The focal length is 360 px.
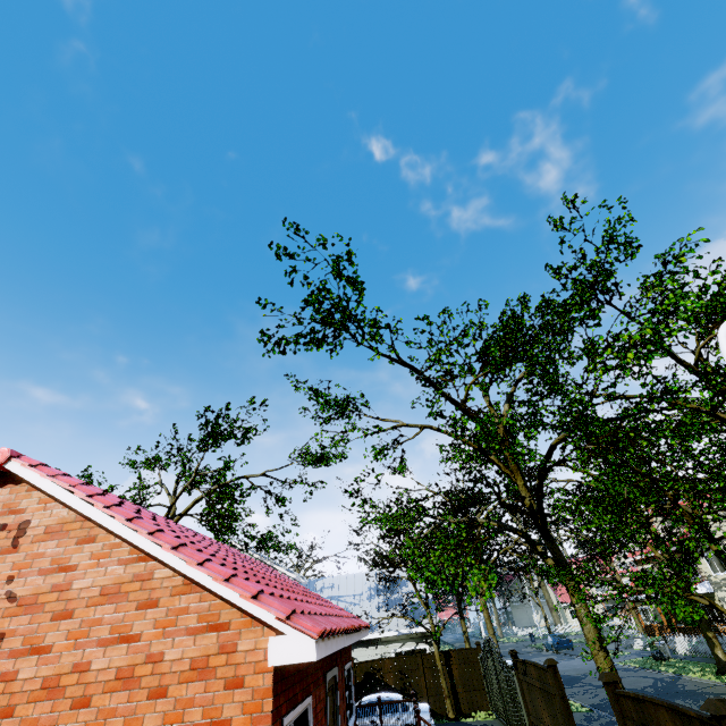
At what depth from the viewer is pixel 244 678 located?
186 inches

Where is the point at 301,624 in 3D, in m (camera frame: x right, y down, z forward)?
(-0.82, 3.49, 4.84)

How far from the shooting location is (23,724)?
15.2 feet

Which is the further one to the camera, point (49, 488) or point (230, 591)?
point (49, 488)

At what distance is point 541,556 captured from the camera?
1334cm

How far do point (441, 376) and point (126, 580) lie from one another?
46.1ft

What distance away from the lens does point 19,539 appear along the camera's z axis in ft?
19.5

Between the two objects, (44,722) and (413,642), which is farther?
(413,642)

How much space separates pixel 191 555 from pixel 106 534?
1.66 m

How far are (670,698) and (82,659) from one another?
23404 millimetres

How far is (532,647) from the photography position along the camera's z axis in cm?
4178

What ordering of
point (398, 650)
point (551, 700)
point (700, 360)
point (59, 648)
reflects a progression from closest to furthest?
1. point (59, 648)
2. point (551, 700)
3. point (700, 360)
4. point (398, 650)

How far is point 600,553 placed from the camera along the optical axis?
73.6ft

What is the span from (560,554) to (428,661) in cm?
993

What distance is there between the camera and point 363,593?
74.1ft

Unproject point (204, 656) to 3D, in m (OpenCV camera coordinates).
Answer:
(-2.13, 3.95, 4.89)

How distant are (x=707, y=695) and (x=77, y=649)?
24.2m

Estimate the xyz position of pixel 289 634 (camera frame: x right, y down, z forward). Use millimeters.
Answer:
(-950, 3526, 4711)

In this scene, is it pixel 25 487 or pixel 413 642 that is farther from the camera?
pixel 413 642

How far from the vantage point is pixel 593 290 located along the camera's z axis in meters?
13.0

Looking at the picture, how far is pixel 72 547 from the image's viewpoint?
5824 millimetres

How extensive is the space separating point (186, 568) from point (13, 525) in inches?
136

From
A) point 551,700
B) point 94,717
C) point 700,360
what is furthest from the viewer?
point 700,360
